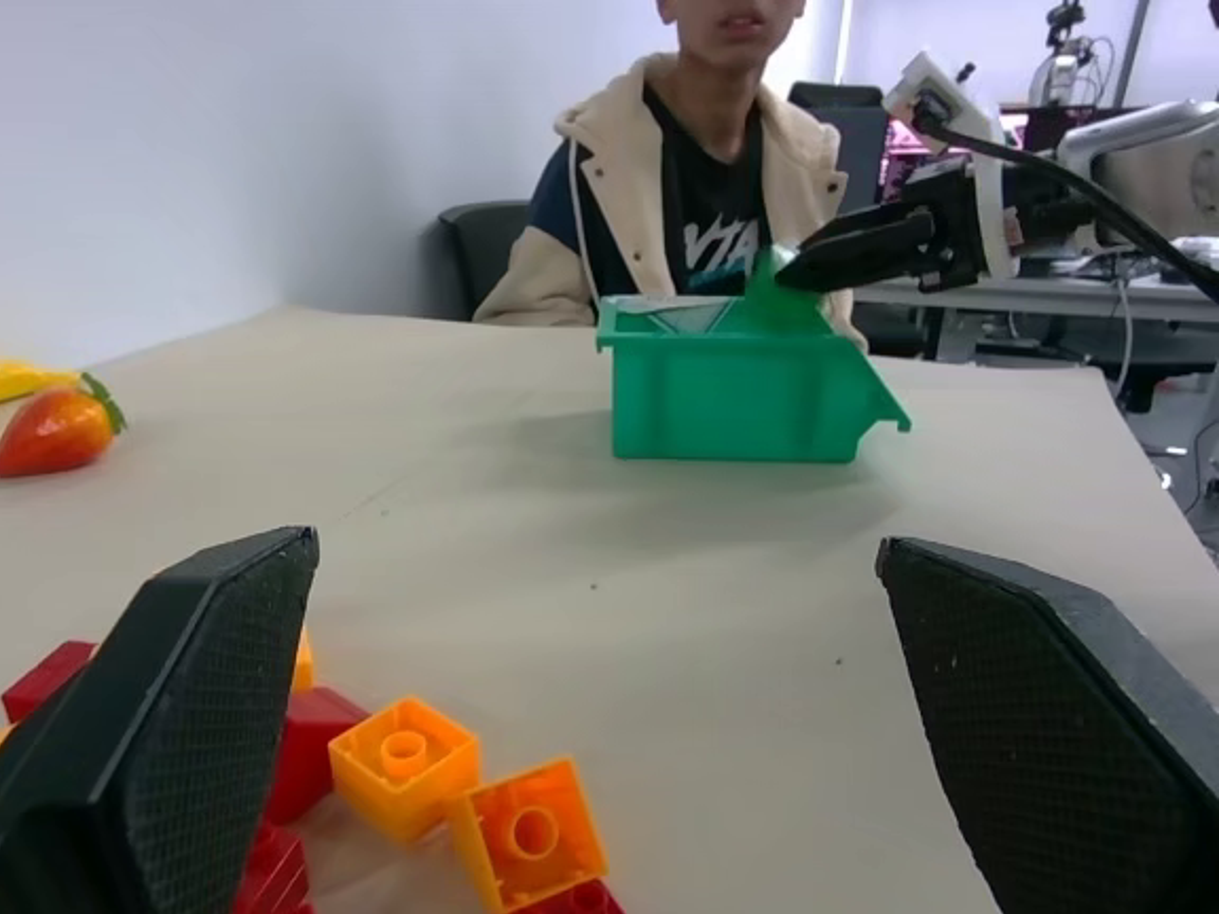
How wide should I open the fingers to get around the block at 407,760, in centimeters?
around 3.5 cm
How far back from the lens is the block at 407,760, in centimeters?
around 22.6 cm
